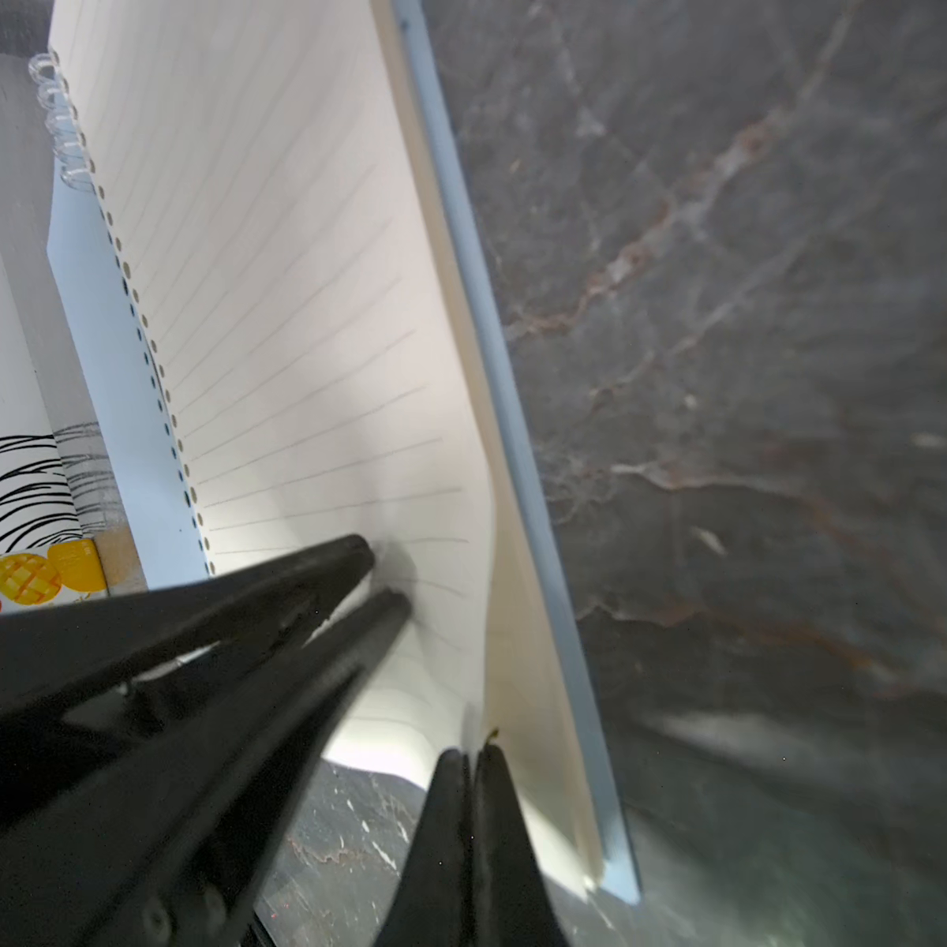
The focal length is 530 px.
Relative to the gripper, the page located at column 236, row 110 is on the left.
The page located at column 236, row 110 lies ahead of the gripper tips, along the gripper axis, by 6.7 cm.
